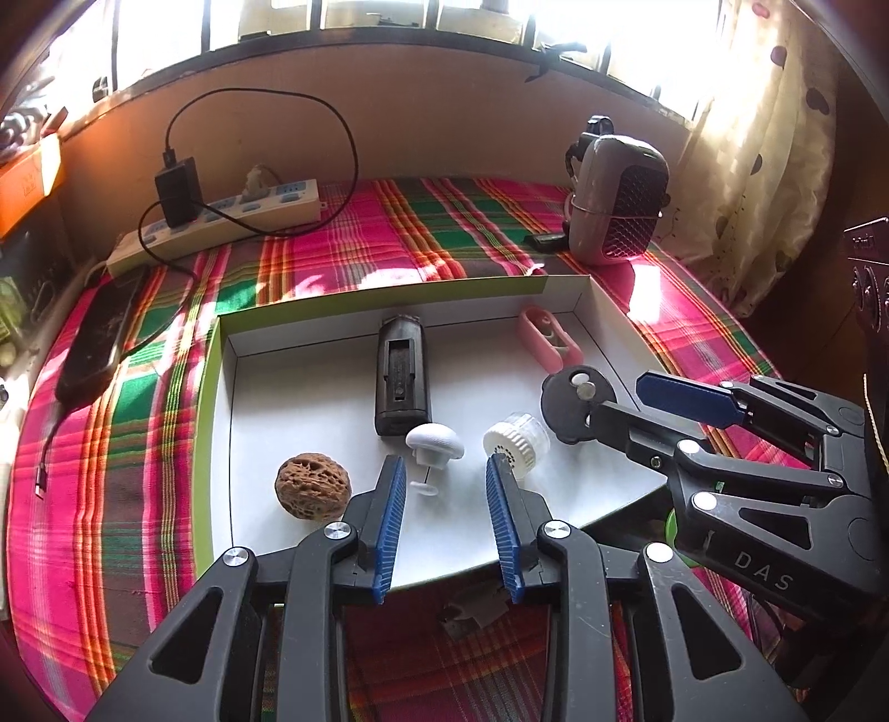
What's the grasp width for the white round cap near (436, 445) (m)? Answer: That'd be about 0.020 m.
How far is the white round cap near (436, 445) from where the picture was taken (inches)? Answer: That's 5.5 in.
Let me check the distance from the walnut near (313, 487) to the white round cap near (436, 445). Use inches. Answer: Just about 2.1 in.
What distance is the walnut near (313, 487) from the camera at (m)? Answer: Looks like 0.117 m.
